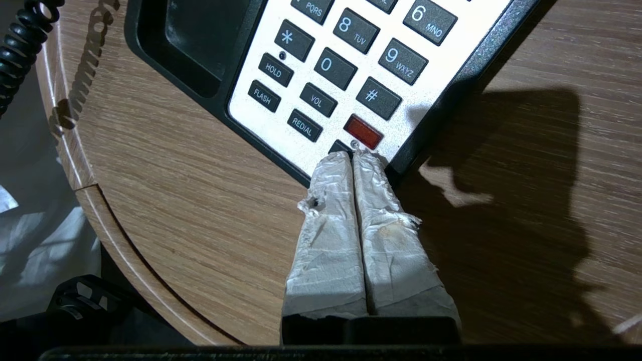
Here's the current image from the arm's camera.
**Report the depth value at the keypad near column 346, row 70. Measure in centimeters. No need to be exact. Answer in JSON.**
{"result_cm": 11}

